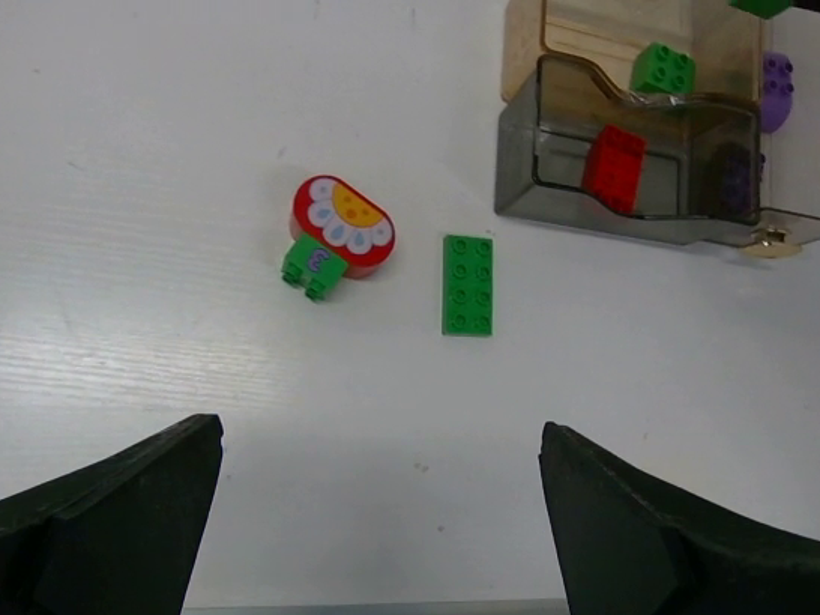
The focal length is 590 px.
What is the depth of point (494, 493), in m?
0.379
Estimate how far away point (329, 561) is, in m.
0.350
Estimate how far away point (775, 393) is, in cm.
44.1
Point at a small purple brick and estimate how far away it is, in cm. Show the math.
Pixel: (777, 78)
Edges: (775, 130), (779, 54)
Size in pixels = sqrt((779 - 775)**2 + (130 - 54)**2) = 76 px
Actual size ~ 5.6 cm
Distance from the camera = focal length * actual size / size in pixels = 590 * 5.6 / 76 = 43.5 cm
